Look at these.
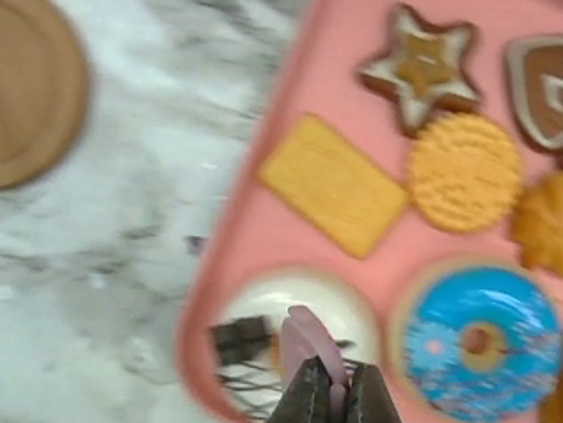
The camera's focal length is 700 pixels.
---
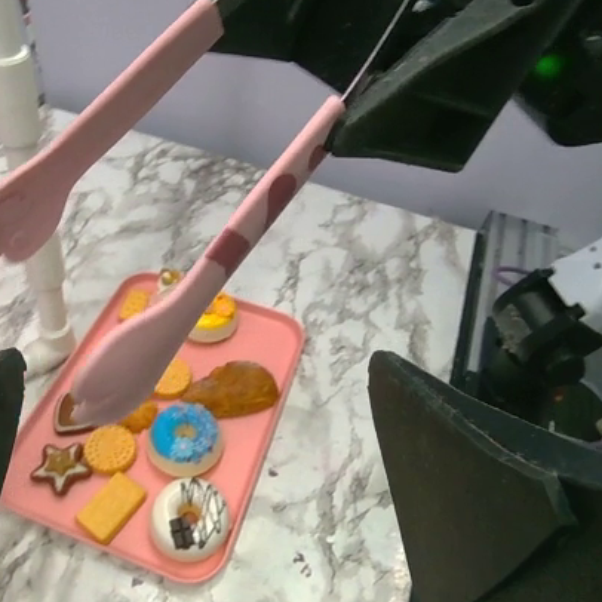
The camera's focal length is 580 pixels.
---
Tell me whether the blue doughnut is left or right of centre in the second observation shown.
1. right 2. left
2
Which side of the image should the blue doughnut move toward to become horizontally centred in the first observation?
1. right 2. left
2
